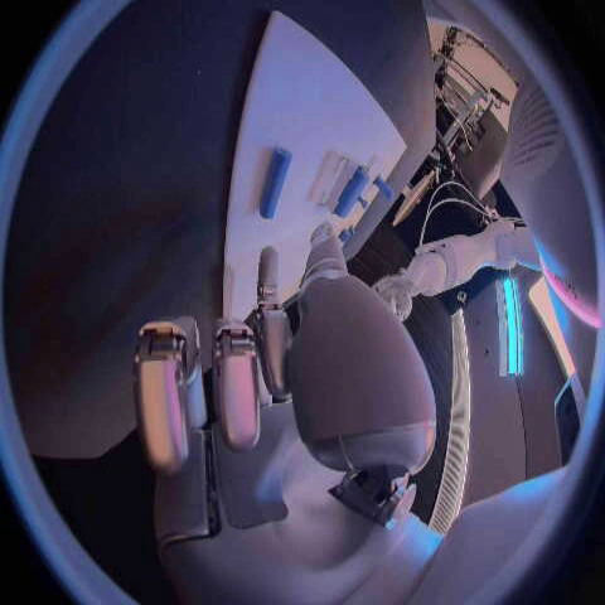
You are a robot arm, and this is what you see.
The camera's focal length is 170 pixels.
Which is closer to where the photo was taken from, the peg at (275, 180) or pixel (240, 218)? Pretty sure it's the peg at (275, 180).
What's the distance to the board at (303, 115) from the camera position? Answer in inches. The board at (303, 115) sits about 3.9 in away.
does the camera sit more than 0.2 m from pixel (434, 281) Yes.
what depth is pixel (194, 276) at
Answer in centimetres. About 14.1 cm from the camera.
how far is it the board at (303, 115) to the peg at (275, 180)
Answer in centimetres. About 4.8 cm, straight-line.
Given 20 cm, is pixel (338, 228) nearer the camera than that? No.
